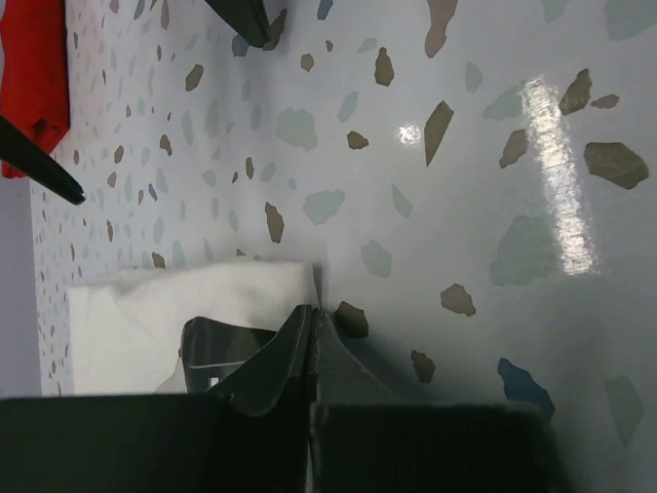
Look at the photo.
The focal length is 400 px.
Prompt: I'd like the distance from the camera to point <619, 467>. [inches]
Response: 3.5

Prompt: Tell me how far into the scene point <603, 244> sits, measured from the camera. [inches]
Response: 3.6

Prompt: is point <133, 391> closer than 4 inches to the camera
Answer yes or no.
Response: No

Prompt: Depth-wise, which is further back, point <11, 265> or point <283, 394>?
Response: point <11, 265>

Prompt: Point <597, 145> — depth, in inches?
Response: 3.6

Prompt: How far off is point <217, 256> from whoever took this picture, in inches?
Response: 8.1

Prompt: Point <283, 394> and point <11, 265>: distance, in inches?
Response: 23.7

